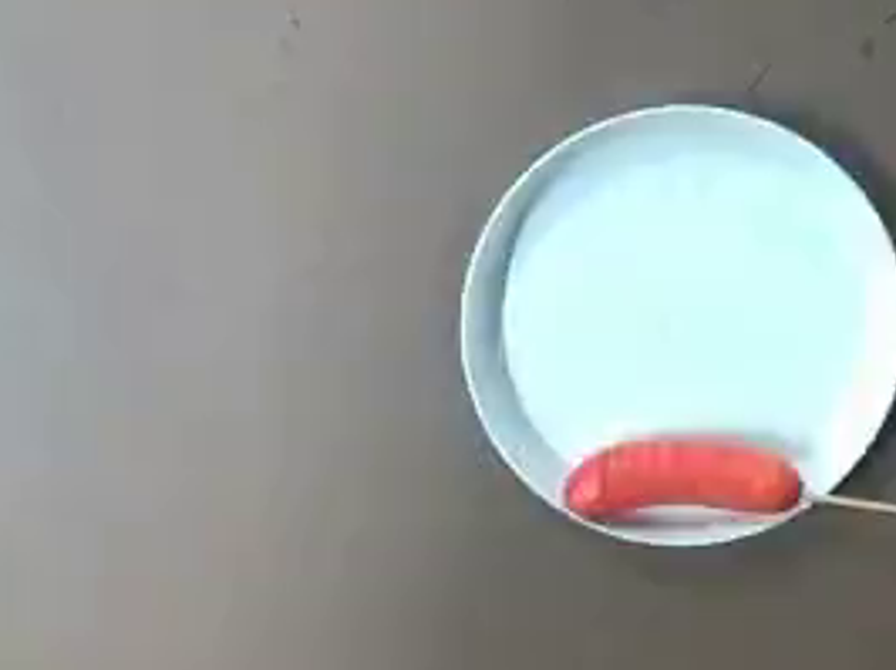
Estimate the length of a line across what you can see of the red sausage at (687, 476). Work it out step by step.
Physical span ≈ 9.4 cm
Edges: (566, 481), (795, 473)
Span in the image = √((795 − 566)² + (481 − 473)²) = 229 px
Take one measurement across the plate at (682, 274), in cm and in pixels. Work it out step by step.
Physical span ≈ 13.8 cm
Edges: (666, 105), (691, 431)
Span in the image = √((691 − 666)² + (431 − 105)²) = 327 px
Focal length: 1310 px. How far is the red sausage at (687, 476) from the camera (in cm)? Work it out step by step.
Depth = focal length × physical span ÷ span in the image = 1310 × 9.4 ÷ 229 = 53.8 cm
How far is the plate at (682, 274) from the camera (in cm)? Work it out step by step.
Depth = focal length × physical span ÷ span in the image = 1310 × 13.8 ÷ 327 = 55.3 cm
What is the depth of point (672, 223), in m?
0.546
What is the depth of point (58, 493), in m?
0.586
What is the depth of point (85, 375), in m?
0.577
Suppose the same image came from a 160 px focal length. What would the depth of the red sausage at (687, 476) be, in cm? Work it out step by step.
Depth = focal length × physical span ÷ span in the image = 160 × 9.4 ÷ 229 = 6.6 cm
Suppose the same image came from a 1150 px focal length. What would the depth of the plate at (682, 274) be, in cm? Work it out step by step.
Depth = focal length × physical span ÷ span in the image = 1150 × 13.8 ÷ 327 = 48.5 cm
